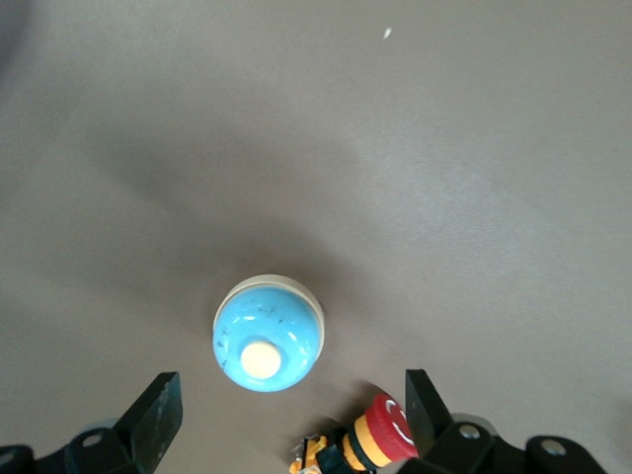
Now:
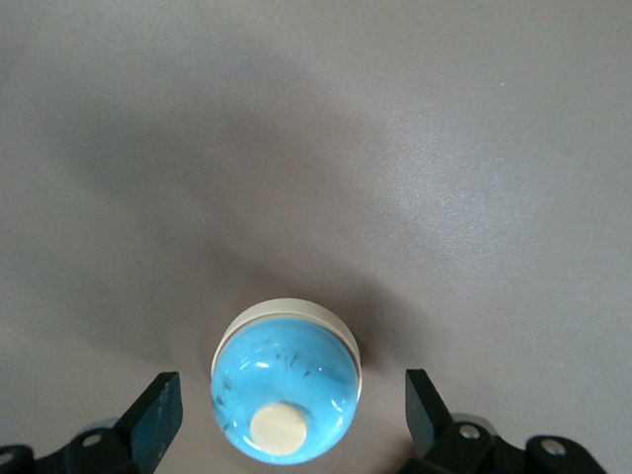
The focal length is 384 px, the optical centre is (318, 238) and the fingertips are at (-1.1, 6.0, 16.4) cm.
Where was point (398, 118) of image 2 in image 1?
[358, 142]
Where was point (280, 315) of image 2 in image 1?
[265, 284]
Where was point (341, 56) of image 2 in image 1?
[316, 99]
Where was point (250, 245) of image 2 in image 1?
[244, 230]
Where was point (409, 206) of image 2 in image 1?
[364, 205]
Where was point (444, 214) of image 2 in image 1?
[390, 211]
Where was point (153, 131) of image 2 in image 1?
[169, 155]
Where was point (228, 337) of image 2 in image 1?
[227, 301]
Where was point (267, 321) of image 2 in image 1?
[255, 288]
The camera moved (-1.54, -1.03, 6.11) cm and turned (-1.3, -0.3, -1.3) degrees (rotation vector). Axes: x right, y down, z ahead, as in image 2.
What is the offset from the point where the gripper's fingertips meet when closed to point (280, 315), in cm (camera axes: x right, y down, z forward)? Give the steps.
Same point in image 1: (265, 284)
Lens distortion: small
Corrected for the turn = (265, 284) rotated by (1.3, 0.3, 1.3) degrees = (266, 274)
Disparity in y = 274 - 315 = -41 px
Pixels from centre = 274 - 238 = 36 px
Depth = (focal length * move down - pixels from centre * move ahead) / disparity = (384 * (-1.03) - 36 * 6.11) / (-41) = (-395.52 - 219.96) / (-41) = -615.48 / (-41) = 15.0 cm
Right of the camera = (x - centre x) * depth / focal length = (280 - 318) * 15.0 / 384 = -1.5 cm
Down from the camera = (y - centre y) * depth / focal length = (315 - 238) * 15.0 / 384 = 3.0 cm
From the fingertips = (right, down, depth) - fingertips = (-1.5, 3.0, 15.0) - (-1.1, 6.0, 16.4) = (-0.4, -3.0, -1.4) cm
Between the fingers? no
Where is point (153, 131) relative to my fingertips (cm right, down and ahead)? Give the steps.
Same point in image 1: (169, 155)
Lens distortion: small
Corrected for the turn = (169, 155) rotated by (1.3, 0.3, 1.3) degrees = (173, 143)
Disparity in x = 173 - 153 = 20 px
Pixels from centre = 173 - 318 = -145 px
Depth = (focal length * move right - pixels from centre * move ahead) / disparity = (384 * (-1.54) - (-145) * 6.11) / 20 = (-591.36 - (-885.95)) / 20 = 294.59 / 20 = 14.7 cm
Right of the camera = (x - centre x) * depth / focal length = (153 - 318) * 14.7 / 384 = -6.3 cm
Down from the camera = (y - centre y) * depth / focal length = (131 - 238) * 14.7 / 384 = -4.1 cm
From the fingertips = (right, down, depth) - fingertips = (-6.3, -4.1, 14.7) - (-1.1, 6.0, 16.4) = (-5.2, -10.1, -1.7) cm
Between the fingers? no
